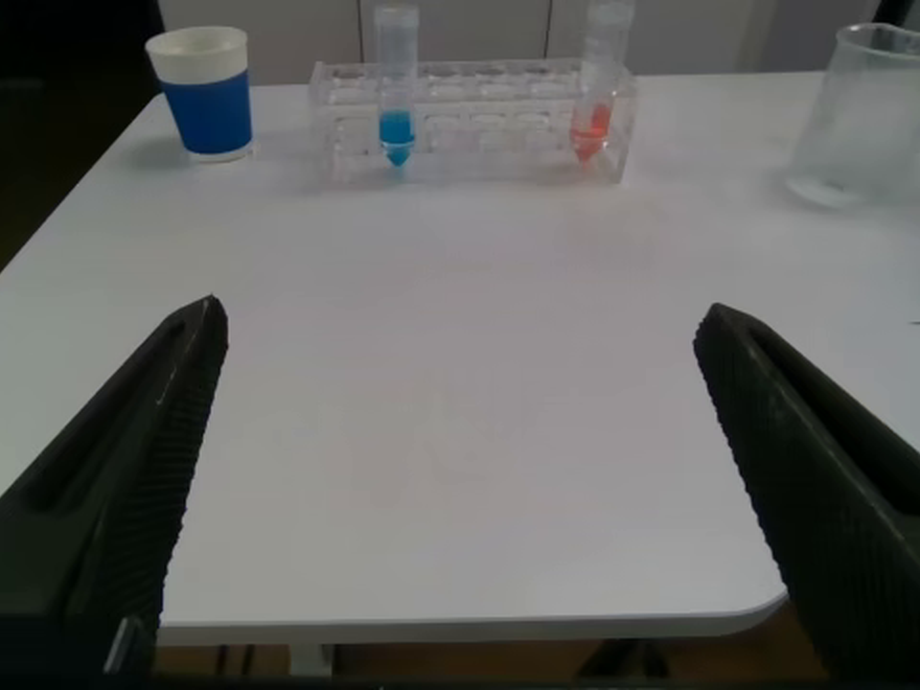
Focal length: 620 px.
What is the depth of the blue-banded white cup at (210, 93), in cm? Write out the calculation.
True size: about 6.4 cm
Opposite edges: (166, 96), (248, 92)
Size in pixels = sqrt((248 - 166)^2 + (96 - 92)^2) = 82 px
Depth = focal length * true size / size in pixels = 620 * 6.4 / 82 = 48.4 cm
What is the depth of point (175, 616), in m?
0.23
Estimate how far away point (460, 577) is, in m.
0.24
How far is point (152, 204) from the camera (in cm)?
47.2
